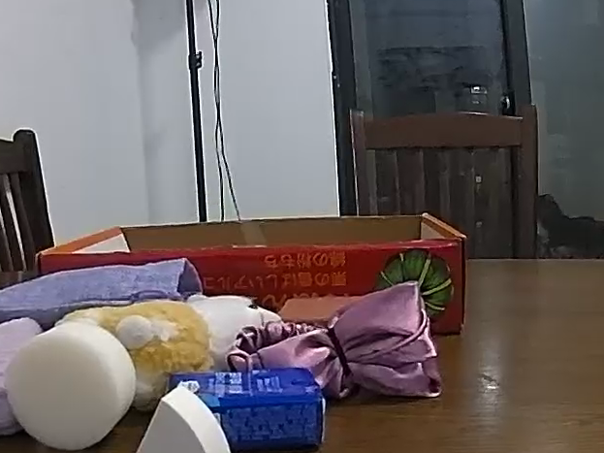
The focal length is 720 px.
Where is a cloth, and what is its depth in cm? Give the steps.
Location: (379, 345)
Opposite edges: (236, 344), (433, 338)
Apparent size = sqrt((433 - 236)^2 + (344 - 338)^2) = 197 px
Real size ≈ 10.8 cm
Distance = focal length * real size / apparent size = 720 * 10.8 / 197 = 39.5 cm
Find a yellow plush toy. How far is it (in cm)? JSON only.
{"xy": [164, 337], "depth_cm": 37.2}
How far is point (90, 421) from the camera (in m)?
0.339
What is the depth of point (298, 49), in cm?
207.6
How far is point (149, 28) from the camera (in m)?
2.135
